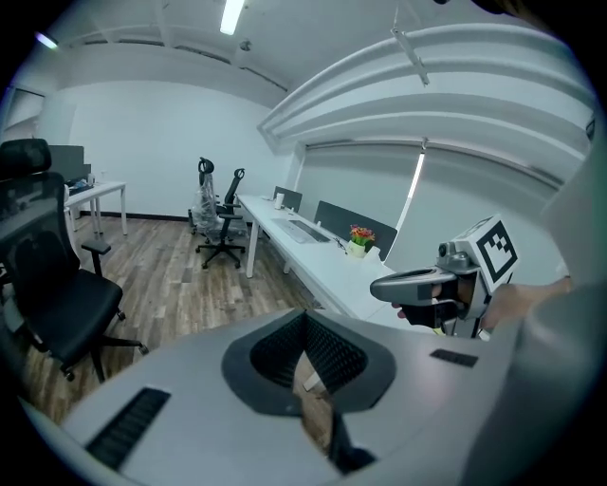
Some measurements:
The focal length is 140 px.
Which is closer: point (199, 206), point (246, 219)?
Point (199, 206)
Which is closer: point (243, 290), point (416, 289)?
Point (416, 289)
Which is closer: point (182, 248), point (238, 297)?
Point (238, 297)
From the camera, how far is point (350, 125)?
1.25 m
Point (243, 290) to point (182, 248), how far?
1.12 m
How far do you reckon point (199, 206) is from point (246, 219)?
1.67 m
